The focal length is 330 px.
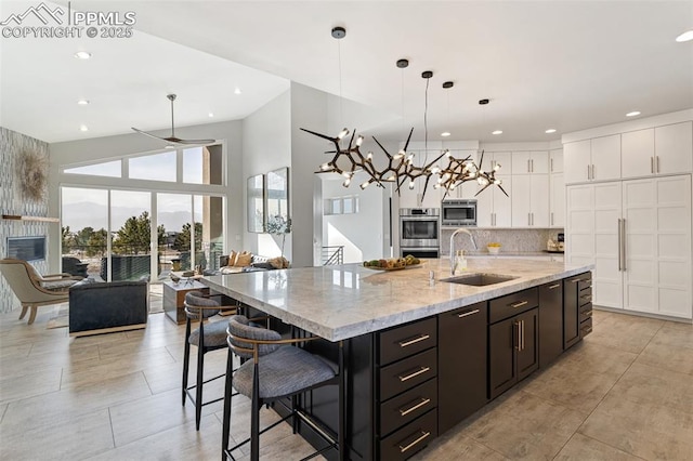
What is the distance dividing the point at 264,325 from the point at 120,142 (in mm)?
6833

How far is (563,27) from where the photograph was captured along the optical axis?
2471mm

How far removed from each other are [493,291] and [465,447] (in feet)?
3.17

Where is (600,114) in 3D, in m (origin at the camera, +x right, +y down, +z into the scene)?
(3.43, -1.57, 4.50)

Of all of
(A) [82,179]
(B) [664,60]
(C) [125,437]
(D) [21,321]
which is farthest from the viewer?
(A) [82,179]

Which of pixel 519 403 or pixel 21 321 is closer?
pixel 519 403

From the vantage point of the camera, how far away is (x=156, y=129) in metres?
7.22

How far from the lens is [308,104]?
21.9 ft

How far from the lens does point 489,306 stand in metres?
2.32

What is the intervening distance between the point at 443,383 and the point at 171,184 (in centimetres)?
777

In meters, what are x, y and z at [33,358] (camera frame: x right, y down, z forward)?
(-3.22, 1.32, 3.42)

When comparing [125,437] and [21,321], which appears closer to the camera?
[125,437]

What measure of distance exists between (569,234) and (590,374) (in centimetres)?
313

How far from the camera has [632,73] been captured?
3.25 m

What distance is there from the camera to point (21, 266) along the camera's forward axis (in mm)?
4492

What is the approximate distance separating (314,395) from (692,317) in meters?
5.32

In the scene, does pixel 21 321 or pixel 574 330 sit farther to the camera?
pixel 21 321

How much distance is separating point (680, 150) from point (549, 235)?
227 centimetres

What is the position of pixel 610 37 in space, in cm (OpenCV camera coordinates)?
(206, -151, 260)

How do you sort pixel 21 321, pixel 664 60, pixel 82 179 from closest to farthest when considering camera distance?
pixel 664 60, pixel 21 321, pixel 82 179

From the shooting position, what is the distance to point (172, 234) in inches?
313

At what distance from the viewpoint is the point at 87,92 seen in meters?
4.75

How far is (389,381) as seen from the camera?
1.68 meters
